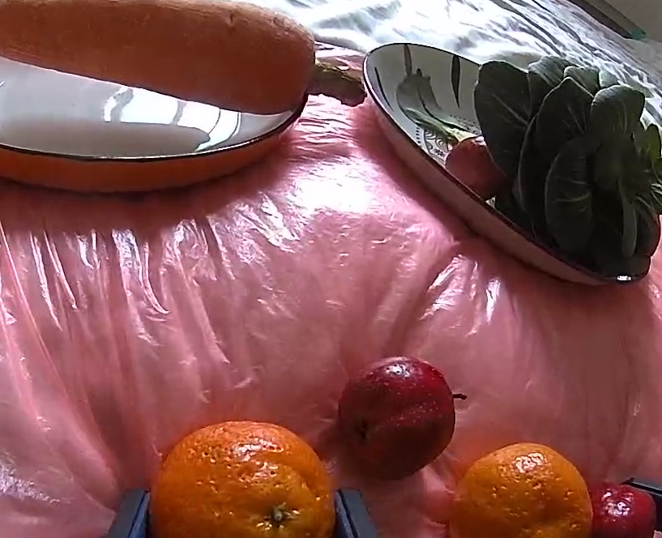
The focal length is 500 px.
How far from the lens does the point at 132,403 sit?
0.11 meters

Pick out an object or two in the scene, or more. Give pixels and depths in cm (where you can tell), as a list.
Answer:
- orange-rimmed plate (40, 147)
- orange (242, 514): 8.7 cm
- big carrot (118, 41): 17.0 cm

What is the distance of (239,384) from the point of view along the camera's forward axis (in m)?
0.13

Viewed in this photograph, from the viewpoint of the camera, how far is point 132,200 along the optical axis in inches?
6.08

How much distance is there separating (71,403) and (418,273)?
120 mm

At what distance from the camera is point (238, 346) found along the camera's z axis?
0.13 meters

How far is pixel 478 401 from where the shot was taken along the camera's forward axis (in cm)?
15.3

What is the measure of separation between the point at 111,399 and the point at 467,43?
38.1 centimetres

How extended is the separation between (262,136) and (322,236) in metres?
0.04

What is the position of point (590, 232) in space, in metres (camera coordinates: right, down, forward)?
(0.125, -0.023, 0.218)

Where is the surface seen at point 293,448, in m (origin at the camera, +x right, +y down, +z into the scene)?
(-0.007, 0.038, 0.102)

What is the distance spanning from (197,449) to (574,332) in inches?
6.41

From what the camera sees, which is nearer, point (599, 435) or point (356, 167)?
point (599, 435)

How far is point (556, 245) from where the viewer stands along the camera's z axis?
21.9 cm

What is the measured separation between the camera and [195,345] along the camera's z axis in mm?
127

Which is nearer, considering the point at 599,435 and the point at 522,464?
the point at 522,464

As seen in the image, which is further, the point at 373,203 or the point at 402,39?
the point at 402,39

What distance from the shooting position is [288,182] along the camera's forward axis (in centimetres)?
18.3
